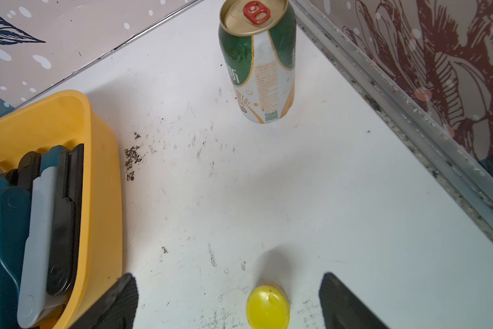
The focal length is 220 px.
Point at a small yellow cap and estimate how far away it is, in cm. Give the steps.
Pixel: (268, 311)
Edge pixels: (246, 312), (290, 312)
Size in pixels = 290 − 246 = 44 px
Actual size ≈ 3.3 cm
Distance = focal length × actual size ÷ size in pixels = 220 × 3.3 ÷ 44 = 16.5 cm
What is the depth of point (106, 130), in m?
0.266
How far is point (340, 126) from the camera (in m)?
0.239
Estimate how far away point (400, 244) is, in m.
0.188
